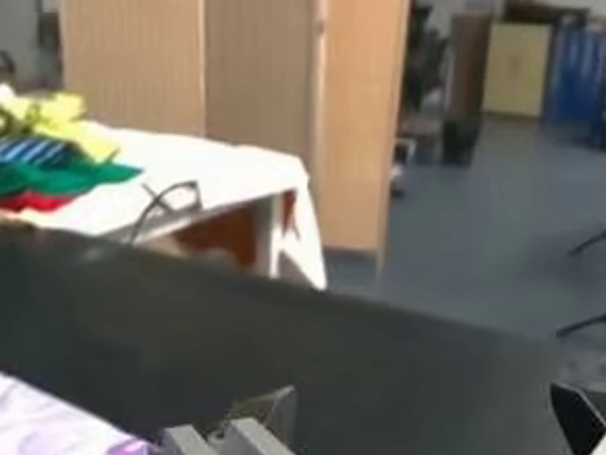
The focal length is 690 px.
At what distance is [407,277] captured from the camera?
2.995m

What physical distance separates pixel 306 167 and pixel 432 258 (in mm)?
1050

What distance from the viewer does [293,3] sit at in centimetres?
232.2

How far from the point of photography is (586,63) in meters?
7.401

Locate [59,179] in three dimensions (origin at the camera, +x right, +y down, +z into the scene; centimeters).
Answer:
(-34.0, -6.7, 102.3)

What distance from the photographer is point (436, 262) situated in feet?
10.423

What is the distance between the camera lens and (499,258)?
3.248m

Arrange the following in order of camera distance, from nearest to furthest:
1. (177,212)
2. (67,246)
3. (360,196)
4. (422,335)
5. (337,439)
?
(337,439) < (422,335) < (67,246) < (177,212) < (360,196)

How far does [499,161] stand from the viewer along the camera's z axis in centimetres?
543.2

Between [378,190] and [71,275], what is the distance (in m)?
2.221

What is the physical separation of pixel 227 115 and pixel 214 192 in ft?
4.923

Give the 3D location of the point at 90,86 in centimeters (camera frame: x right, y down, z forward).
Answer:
(-76.2, -51.3, 262.2)

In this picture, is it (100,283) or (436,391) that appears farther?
(100,283)

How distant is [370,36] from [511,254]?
1347 millimetres

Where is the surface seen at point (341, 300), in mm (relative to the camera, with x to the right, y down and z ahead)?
(42, 75, 705)

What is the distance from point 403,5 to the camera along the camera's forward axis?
2.650m

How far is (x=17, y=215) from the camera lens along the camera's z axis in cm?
93.2

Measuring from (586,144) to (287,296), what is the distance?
6249 millimetres

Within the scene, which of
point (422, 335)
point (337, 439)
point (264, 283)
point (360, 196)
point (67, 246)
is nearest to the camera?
point (337, 439)

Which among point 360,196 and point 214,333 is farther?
point 360,196

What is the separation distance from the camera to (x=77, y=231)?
0.914 meters

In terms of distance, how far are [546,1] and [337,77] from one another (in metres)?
5.943

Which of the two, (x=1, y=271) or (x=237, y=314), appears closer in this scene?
(x=237, y=314)
